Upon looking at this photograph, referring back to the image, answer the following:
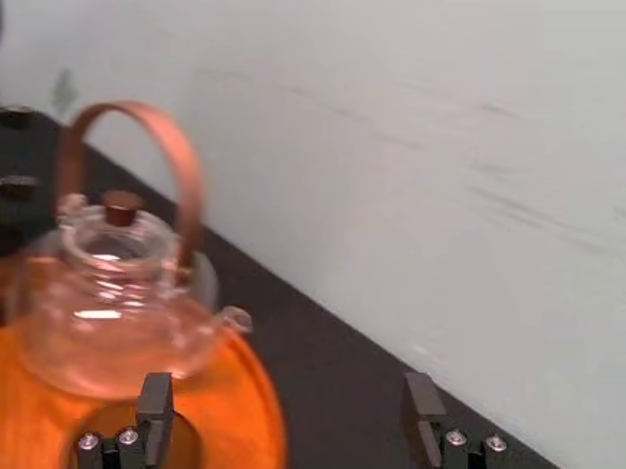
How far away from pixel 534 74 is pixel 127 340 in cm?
32.5

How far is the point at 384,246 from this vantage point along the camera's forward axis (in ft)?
1.660

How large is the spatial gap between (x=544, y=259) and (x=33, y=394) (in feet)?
1.193

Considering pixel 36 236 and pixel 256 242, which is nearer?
pixel 36 236

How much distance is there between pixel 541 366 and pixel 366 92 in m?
0.257

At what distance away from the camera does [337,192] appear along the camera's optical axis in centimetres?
52.8

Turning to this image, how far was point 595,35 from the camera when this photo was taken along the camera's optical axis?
370 millimetres

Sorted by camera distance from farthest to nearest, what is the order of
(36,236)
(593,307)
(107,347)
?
(36,236), (593,307), (107,347)

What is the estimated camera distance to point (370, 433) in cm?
41.1

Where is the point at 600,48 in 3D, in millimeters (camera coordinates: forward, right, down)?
(369, 182, -119)

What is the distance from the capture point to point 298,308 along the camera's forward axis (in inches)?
21.11

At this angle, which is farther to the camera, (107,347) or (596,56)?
(596,56)

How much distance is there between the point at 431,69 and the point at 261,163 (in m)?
0.210

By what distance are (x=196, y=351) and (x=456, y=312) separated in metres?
0.221

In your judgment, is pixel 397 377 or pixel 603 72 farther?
pixel 397 377

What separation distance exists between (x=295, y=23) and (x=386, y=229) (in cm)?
20.8

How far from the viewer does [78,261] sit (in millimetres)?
352

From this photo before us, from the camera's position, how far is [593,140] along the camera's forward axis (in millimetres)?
383

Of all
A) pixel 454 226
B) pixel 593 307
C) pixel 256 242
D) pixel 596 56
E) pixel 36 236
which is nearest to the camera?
pixel 596 56

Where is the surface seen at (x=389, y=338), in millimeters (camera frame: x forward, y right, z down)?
(520, 68, 94)

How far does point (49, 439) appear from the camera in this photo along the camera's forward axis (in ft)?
1.084

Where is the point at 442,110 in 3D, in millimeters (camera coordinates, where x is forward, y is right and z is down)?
(446, 100, -97)

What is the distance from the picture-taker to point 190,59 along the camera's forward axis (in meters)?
0.627
